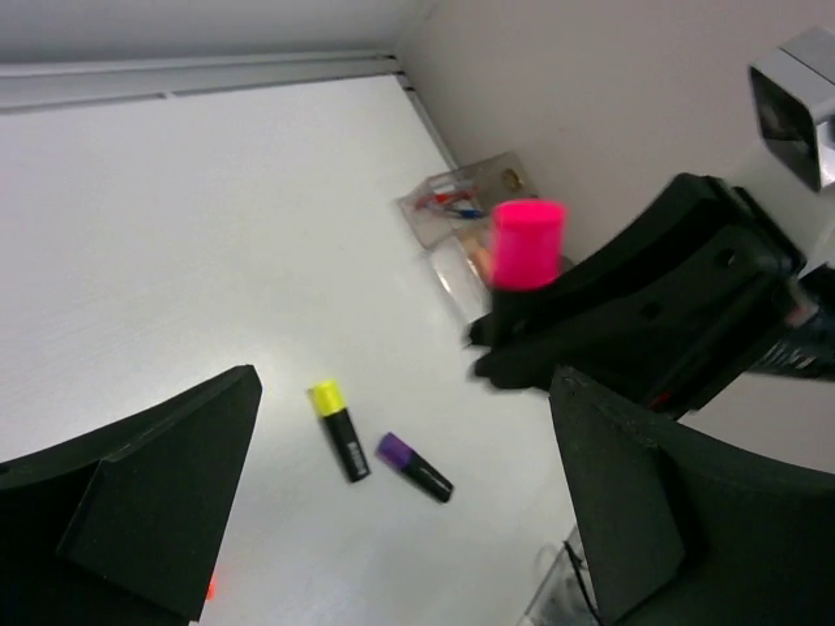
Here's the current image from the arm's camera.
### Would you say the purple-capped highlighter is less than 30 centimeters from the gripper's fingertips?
nope

